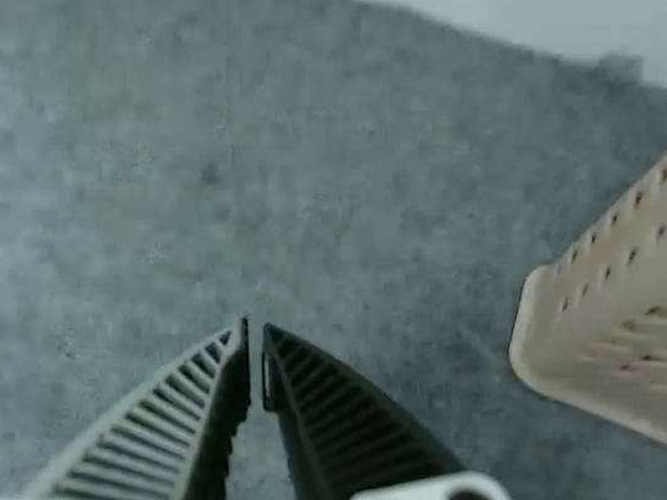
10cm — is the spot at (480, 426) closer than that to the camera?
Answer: no
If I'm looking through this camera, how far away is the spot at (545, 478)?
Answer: approximately 26.5cm
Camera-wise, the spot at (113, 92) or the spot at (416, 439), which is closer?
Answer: the spot at (416, 439)
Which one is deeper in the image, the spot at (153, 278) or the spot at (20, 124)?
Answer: the spot at (20, 124)
